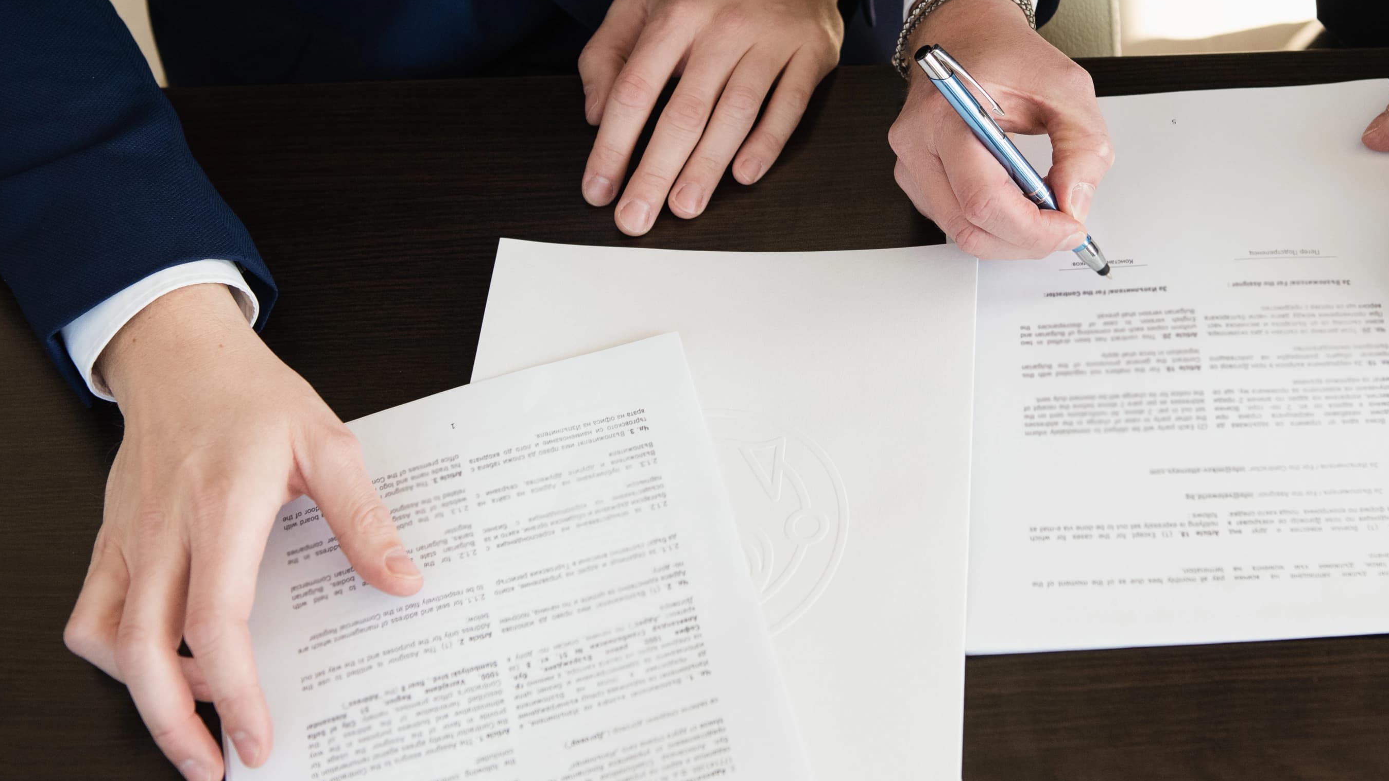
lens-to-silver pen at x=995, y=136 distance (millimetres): 751
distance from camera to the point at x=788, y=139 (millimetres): 849
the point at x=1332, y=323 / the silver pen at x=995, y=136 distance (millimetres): 154
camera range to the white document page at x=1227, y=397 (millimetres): 719
